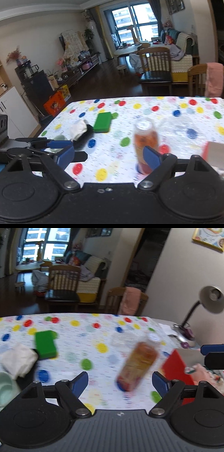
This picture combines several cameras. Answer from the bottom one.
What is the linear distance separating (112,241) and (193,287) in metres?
1.711

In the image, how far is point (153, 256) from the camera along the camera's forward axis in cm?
285.8

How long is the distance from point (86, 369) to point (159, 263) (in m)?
1.134

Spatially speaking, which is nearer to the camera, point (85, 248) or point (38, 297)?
point (38, 297)

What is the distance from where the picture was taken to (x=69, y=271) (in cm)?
148.0

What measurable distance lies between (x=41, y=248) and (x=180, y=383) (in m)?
4.862

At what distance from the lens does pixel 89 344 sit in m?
0.460

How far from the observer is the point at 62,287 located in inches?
61.97

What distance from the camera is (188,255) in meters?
0.702

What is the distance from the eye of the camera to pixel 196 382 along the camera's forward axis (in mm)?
329

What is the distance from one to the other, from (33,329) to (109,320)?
354mm

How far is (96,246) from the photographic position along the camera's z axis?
228.6 cm

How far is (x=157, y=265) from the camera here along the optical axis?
1.009 meters

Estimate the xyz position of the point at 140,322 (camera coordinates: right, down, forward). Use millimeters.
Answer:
(156, -96, 692)

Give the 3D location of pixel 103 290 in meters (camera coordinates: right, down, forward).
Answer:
(-0.148, -0.823, 2.021)

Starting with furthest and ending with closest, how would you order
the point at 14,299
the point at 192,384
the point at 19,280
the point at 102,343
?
the point at 19,280 > the point at 14,299 > the point at 102,343 > the point at 192,384

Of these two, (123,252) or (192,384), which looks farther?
(123,252)

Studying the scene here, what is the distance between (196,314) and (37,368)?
0.958 meters

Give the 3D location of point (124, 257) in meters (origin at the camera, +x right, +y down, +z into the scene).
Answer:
(0.180, -1.321, 1.765)

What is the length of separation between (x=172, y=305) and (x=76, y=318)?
0.773m

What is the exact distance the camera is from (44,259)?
10.576ft

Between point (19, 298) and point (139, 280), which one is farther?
point (139, 280)

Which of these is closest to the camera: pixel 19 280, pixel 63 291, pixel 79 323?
pixel 79 323
